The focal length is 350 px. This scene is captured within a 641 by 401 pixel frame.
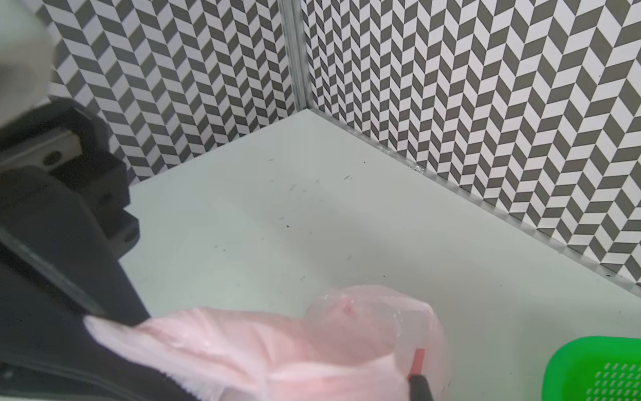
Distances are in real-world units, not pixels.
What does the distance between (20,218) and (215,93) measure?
2.216 feet

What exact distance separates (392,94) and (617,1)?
0.347 m

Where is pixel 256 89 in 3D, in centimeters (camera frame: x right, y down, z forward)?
(-13.0, -22.8, 80.4)

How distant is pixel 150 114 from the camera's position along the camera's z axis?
692 mm

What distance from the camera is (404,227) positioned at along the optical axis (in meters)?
0.523

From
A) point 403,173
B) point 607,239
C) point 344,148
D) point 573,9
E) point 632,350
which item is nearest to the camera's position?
point 632,350

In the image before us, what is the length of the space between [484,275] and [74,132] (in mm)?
444

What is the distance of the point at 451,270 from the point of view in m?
0.452

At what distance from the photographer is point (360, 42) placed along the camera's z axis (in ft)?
2.015

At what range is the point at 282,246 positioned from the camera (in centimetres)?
52.1

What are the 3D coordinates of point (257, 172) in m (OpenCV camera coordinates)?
(-0.104, -0.045, 0.661)

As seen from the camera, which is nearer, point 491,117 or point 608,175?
point 608,175

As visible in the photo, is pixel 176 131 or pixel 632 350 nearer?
pixel 632 350

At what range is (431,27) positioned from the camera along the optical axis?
49.1 centimetres

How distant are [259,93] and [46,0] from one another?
35.1 centimetres

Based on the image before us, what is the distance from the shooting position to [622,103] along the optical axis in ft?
1.097

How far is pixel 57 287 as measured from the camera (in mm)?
115

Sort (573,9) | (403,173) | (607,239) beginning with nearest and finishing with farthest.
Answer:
(573,9)
(607,239)
(403,173)

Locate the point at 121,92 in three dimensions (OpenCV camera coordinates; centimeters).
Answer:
(-31.6, -16.6, 64.9)

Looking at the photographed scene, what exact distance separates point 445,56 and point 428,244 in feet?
0.875

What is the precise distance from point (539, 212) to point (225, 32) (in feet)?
2.099

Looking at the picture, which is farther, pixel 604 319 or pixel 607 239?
pixel 607 239

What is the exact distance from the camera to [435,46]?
49.8cm
